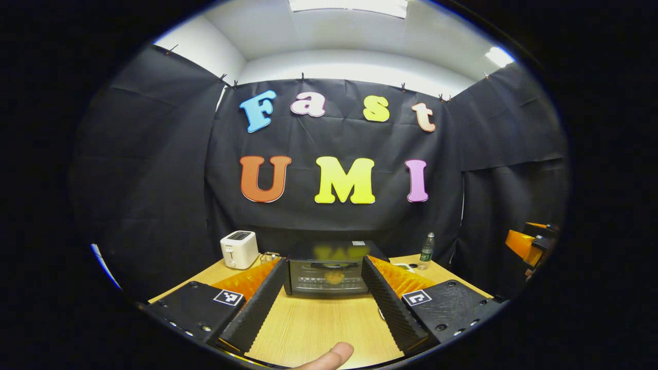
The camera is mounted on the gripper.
[request] How far does the camera sit from the toaster at [239, 249]? A rough figure will do.
[reply] Approximately 55 cm.
[request] I need to know which of the oven at [329, 276] and pixel [234, 90] is farther from the camera.
[reply] Pixel [234, 90].
[request] Does pixel [274, 161] lie beyond 57 cm of the camera? True or false?
[reply] True.
